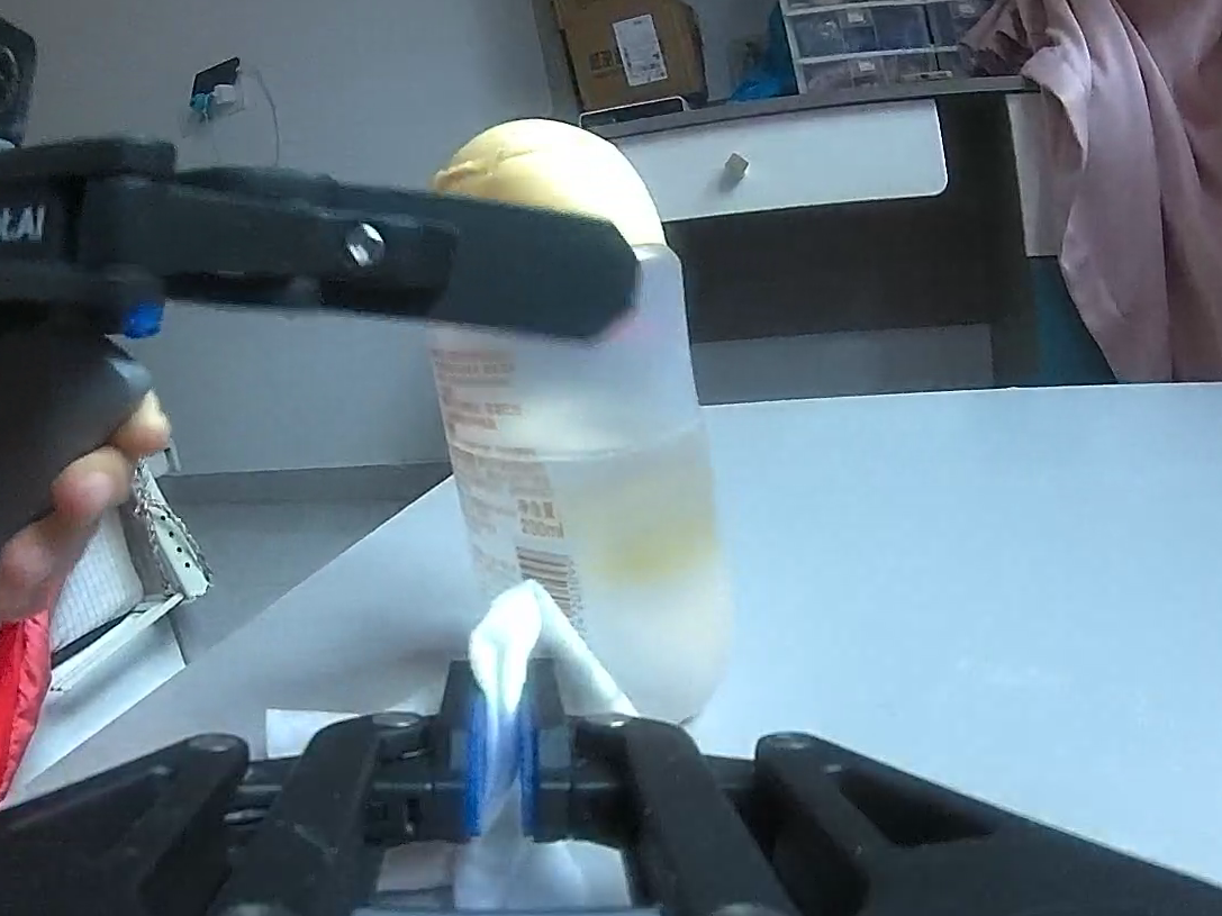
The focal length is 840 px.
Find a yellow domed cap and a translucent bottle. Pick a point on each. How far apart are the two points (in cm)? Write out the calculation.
Yellow domed cap: at (537, 163), depth ≈ 15.1 cm
Translucent bottle: at (581, 447), depth ≈ 15.7 cm
Difference in the image plane ≈ 5.5 cm
Depth difference = 15.7 - 15.1 = 0.6 cm
Straight-line distance = √(difference in the image plane² + depth difference²) = √(5.5² + 0.6²) = 5.5 cm
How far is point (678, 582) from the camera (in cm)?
16.8
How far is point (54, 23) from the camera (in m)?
2.094
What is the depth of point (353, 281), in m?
0.116
